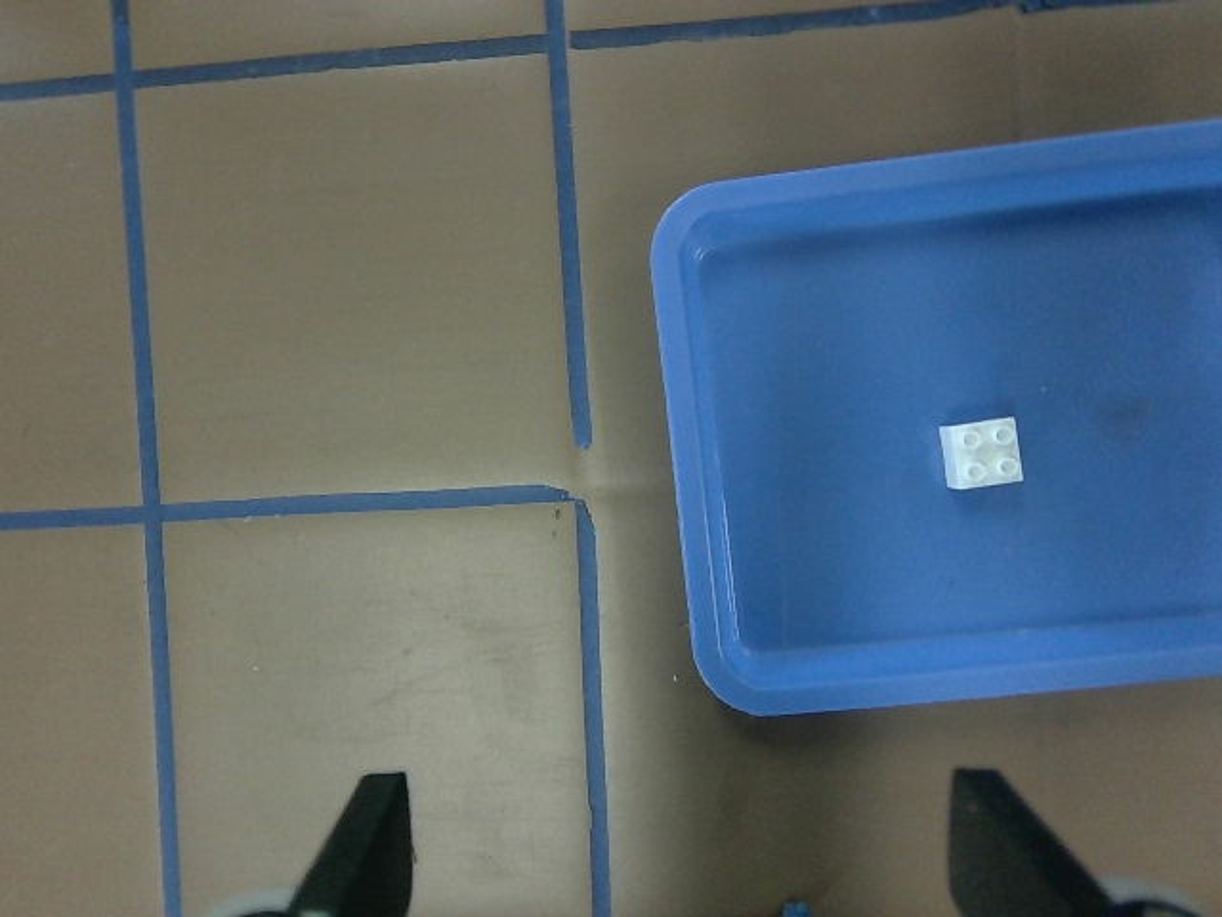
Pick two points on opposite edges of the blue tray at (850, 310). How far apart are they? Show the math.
Actual size ≈ 26.5 cm
Endpoints: (932, 156), (987, 693)
Apparent size = √((987 - 932)² + (693 - 156)²) = 540 px
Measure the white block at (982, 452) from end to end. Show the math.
Actual size ≈ 3.6 cm
Endpoints: (945, 458), (1018, 448)
Apparent size = √((1018 - 945)² + (458 - 448)²) = 74 px
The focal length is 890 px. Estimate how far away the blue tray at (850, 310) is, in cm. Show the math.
Distance from the camera = focal length × actual size / apparent size = 890 × 26.5 / 540 = 43.7 cm
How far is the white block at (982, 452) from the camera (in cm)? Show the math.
Distance from the camera = focal length × actual size / apparent size = 890 × 3.6 / 74 = 43.3 cm
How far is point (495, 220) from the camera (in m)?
0.478
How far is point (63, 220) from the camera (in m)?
0.493
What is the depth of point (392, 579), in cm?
48.5
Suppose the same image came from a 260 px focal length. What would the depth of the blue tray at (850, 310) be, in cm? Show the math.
Distance from the camera = focal length × actual size / apparent size = 260 × 26.5 / 540 = 12.8 cm
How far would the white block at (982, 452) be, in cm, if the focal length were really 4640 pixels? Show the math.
Distance from the camera = focal length × actual size / apparent size = 4640 × 3.6 / 74 = 225.7 cm
